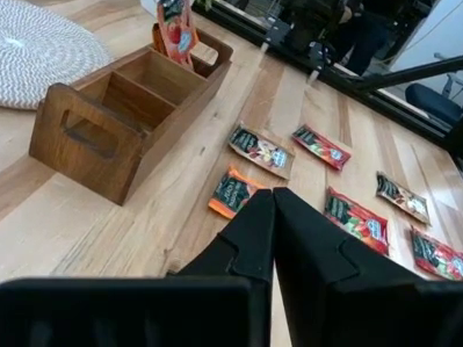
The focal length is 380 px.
Is the brown wooden three-compartment tray at <115, 118> supposed to come closer to the camera or go farther from the camera to get to the red tea sachet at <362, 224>?
(A) closer
(B) farther
Answer: (B) farther
Which direction, right or left, would a robot push the brown wooden three-compartment tray at <115, 118> to get it to the red tea sachet?
(A) right
(B) left
Answer: (A) right
In the image, to move the brown wooden three-compartment tray at <115, 118> to the red tea sachet, is the direction down or up?
(A) up
(B) down
Answer: (B) down
